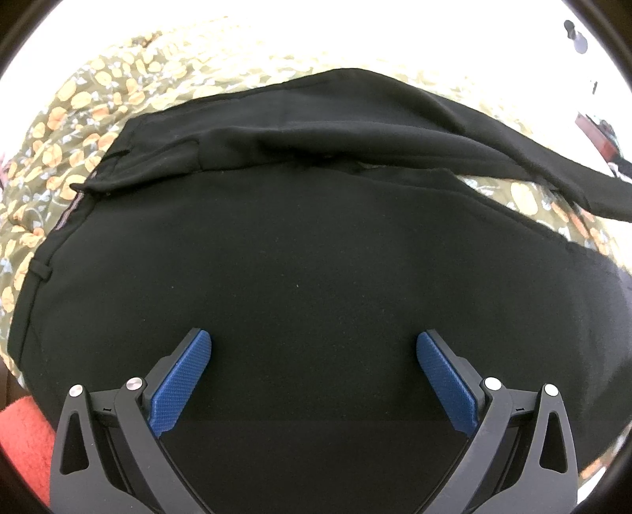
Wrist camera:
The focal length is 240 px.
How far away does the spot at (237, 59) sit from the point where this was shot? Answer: 41.0 cm
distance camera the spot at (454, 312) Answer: 9.9 cm
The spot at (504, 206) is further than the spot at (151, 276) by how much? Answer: 2.2 cm
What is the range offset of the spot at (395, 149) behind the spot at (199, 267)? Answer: 4.5 cm
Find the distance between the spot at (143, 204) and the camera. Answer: 14.0 cm
